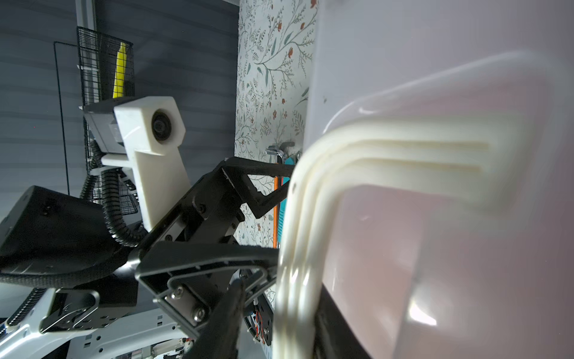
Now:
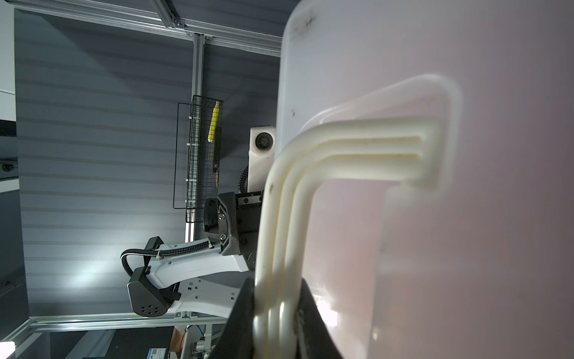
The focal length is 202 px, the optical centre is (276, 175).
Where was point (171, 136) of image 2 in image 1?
[50, 95]
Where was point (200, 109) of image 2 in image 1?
[97, 55]
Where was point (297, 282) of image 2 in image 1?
moved
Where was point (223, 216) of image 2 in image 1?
moved
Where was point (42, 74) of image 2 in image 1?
out of view
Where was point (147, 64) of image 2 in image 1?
out of view
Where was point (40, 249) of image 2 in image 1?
out of view
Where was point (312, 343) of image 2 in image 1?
on the gripper
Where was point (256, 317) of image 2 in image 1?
moved
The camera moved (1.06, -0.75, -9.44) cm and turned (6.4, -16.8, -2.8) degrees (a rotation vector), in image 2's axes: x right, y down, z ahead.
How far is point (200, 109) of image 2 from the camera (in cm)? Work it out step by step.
Same point in image 1: (97, 55)
Lens distortion: small, but non-square pixels can throw off triangulation
Depth ≈ 69.3 cm
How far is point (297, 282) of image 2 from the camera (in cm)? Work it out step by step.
Same point in image 1: it moved, so can't triangulate
Depth ≈ 8.0 cm
